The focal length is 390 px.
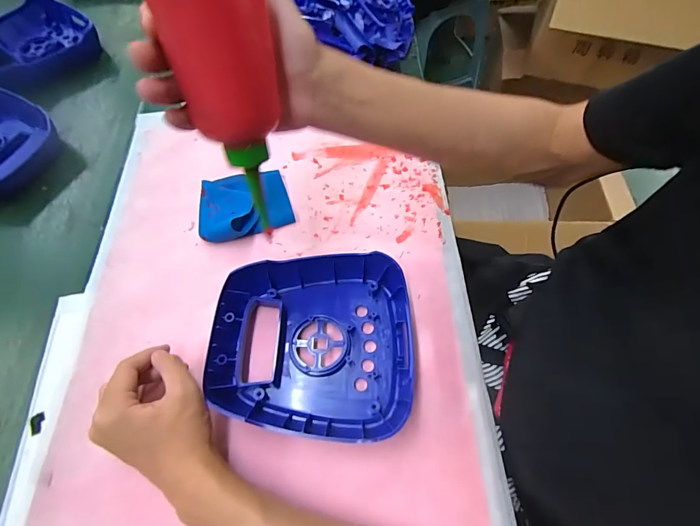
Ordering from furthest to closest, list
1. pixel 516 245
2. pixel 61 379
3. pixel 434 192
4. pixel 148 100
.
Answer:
pixel 516 245 → pixel 434 192 → pixel 61 379 → pixel 148 100

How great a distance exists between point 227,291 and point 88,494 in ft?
0.662

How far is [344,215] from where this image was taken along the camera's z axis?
1.471 feet

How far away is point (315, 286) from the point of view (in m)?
0.400

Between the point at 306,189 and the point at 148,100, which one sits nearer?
the point at 148,100

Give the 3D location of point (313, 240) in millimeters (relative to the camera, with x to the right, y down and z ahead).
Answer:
(-41, -25, 433)

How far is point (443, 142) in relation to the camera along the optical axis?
0.325 m

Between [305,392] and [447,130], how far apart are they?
25.8 centimetres

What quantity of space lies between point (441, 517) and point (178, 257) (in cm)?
35.5

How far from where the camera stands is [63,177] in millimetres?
508

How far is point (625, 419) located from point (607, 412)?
1.5 cm

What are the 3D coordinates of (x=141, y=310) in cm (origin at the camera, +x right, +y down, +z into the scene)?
(-21.7, 5.0, 39.8)

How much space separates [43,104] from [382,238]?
21.24 inches

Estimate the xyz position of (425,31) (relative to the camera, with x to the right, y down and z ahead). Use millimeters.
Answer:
(251, -773, 1291)

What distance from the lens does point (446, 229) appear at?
0.433m

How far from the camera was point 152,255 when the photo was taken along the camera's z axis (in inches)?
16.90

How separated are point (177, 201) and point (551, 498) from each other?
458 mm

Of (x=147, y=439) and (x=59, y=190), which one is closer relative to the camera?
(x=147, y=439)

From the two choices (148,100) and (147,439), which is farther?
(147,439)

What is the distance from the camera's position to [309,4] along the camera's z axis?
1.786ft

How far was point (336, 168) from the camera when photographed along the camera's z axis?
48.3 centimetres

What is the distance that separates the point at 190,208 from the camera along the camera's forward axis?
45.2cm

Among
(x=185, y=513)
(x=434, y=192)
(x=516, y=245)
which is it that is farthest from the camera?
(x=516, y=245)
